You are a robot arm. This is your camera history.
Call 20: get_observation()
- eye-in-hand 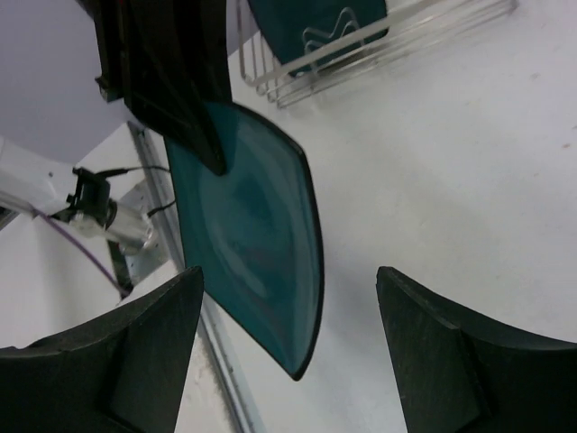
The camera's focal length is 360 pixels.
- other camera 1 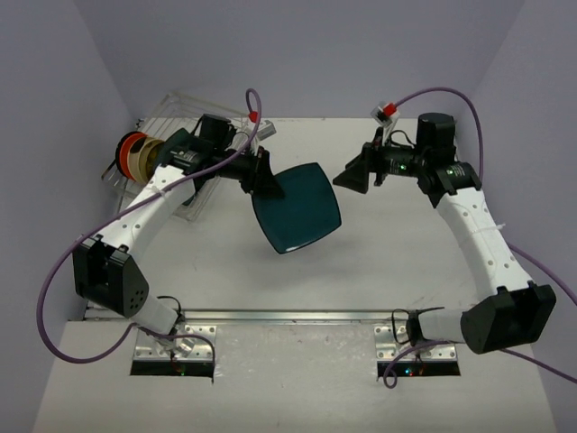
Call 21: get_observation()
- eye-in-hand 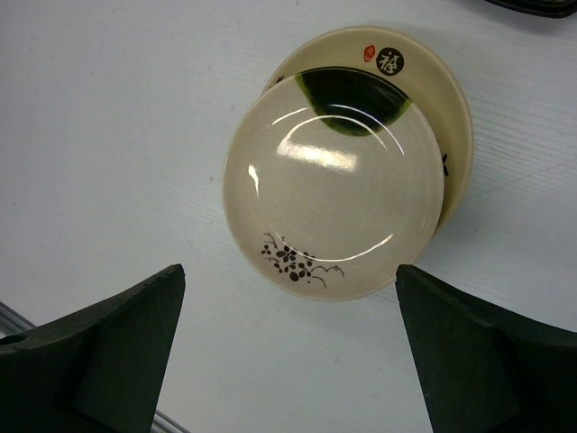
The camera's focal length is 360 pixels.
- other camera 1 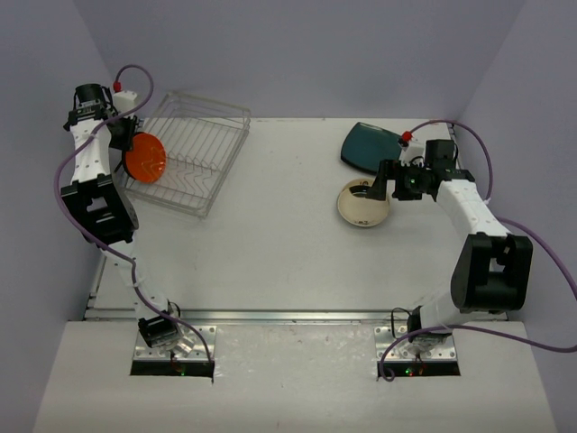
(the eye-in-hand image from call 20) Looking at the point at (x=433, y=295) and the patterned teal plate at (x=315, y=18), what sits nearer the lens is the point at (x=433, y=295).
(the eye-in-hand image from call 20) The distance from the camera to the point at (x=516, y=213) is 40cm.
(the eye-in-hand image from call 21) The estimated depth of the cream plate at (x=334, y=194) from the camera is 25cm.
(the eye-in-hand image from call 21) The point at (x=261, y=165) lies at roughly 26cm from the camera.
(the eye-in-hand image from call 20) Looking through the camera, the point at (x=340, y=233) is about 49cm away.
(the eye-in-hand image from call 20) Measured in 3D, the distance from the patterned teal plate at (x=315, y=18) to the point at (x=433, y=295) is 52cm.
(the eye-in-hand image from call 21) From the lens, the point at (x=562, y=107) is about 21cm away.
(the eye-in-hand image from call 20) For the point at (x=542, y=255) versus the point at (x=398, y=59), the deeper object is the point at (x=398, y=59).
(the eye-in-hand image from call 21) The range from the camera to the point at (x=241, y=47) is 29cm.
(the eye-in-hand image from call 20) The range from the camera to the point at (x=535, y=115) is 43cm.
